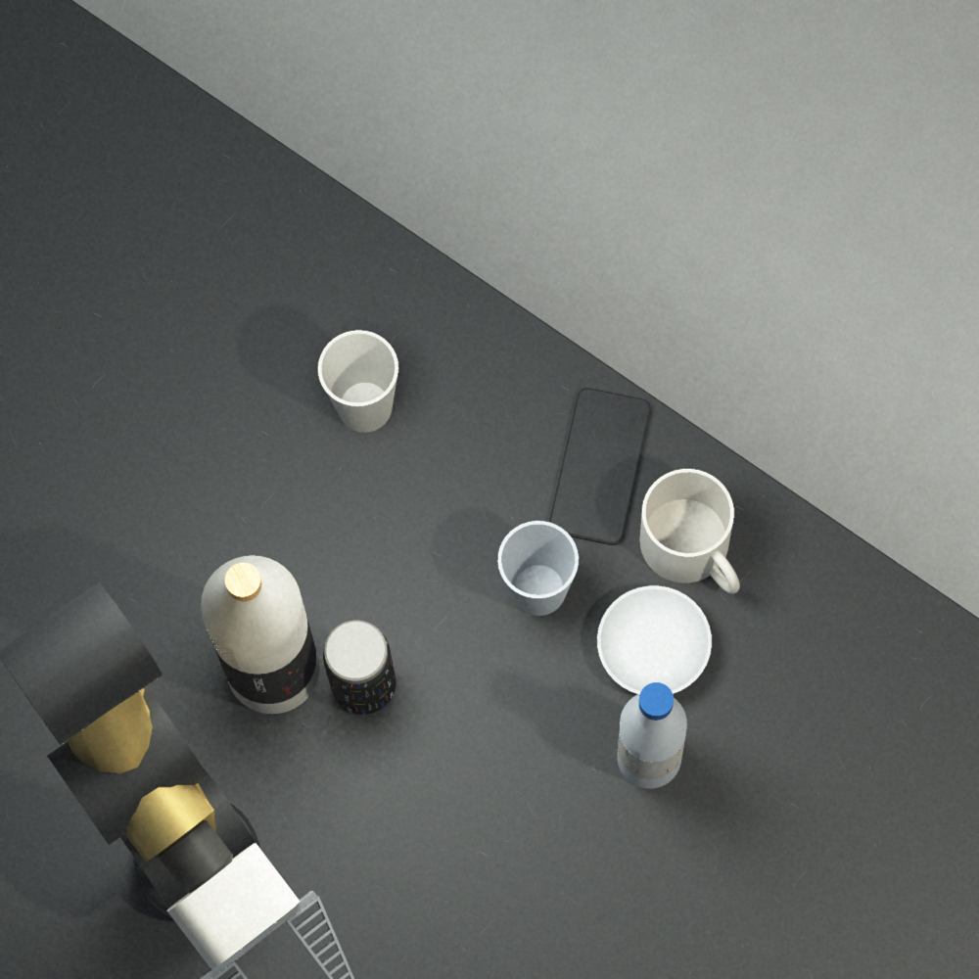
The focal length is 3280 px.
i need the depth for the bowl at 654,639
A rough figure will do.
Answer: Roughly 3.1 metres.
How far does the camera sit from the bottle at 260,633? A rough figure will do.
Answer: Roughly 2.8 metres.
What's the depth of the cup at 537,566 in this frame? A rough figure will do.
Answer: Roughly 3.1 metres.
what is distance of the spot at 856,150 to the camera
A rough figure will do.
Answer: Roughly 4.0 metres.
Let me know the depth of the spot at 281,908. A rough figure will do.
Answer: Roughly 2.6 metres.
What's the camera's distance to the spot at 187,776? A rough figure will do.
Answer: Roughly 2.6 metres.
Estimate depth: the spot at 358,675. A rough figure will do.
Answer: Roughly 3.0 metres.
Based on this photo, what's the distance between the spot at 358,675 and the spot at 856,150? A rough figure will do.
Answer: Roughly 1.3 metres.
